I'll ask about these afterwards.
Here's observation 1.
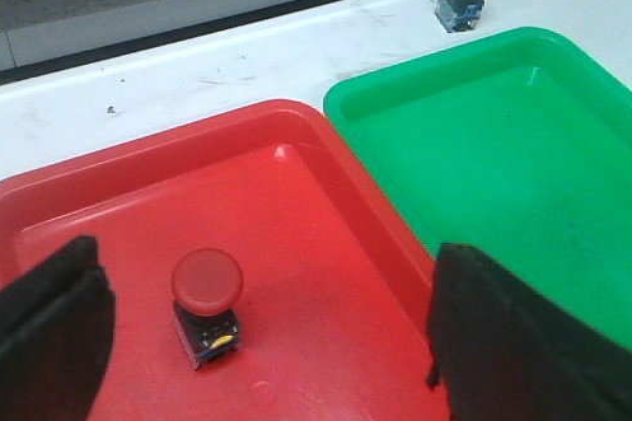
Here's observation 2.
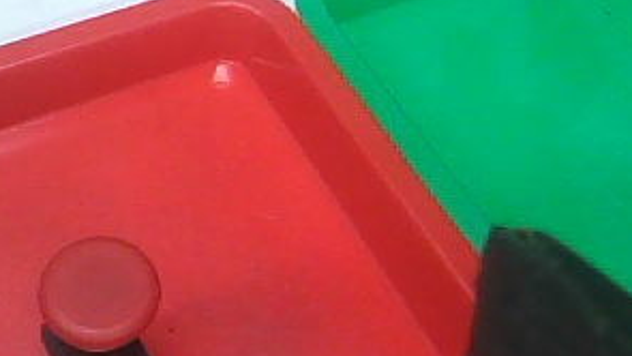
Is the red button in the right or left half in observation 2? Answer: left
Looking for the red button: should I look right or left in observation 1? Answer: left
